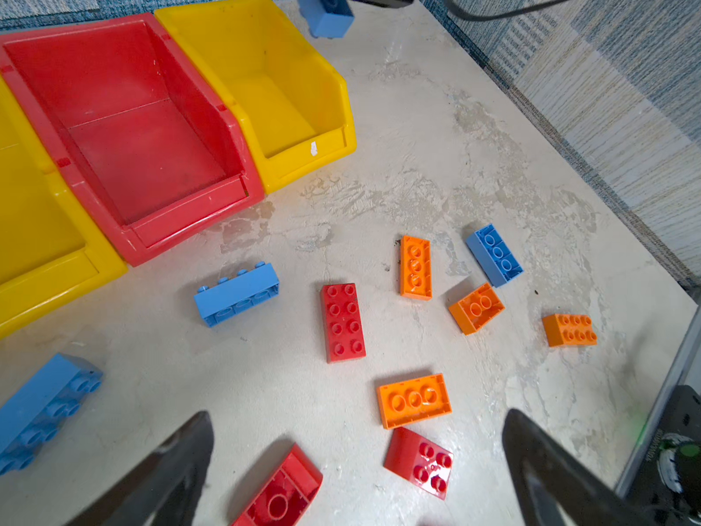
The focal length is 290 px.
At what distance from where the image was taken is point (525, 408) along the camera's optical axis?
11.49 inches

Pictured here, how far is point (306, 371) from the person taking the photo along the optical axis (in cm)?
25.8

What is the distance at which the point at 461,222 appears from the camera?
1.184ft

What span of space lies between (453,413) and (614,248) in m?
0.352

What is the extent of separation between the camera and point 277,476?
0.212 metres

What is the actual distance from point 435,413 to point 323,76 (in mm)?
324

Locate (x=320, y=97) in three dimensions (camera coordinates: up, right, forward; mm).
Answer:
(170, -33, 320)

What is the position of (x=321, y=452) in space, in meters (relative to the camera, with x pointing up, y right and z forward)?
(-0.141, -0.023, 0.239)

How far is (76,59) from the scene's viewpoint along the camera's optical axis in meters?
0.248

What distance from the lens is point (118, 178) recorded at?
277 mm

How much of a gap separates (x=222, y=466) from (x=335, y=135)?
0.288 metres

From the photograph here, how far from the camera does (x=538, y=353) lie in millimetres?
318

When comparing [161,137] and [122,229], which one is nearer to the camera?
[122,229]

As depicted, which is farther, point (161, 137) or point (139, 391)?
point (161, 137)

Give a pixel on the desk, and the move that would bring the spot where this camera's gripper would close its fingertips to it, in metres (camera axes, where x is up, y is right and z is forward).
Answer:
(453, 136), offset (0.219, 0.146, 0.319)

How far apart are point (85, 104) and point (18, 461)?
27.2cm

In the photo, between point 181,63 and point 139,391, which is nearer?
point 139,391

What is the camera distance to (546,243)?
15.05 inches
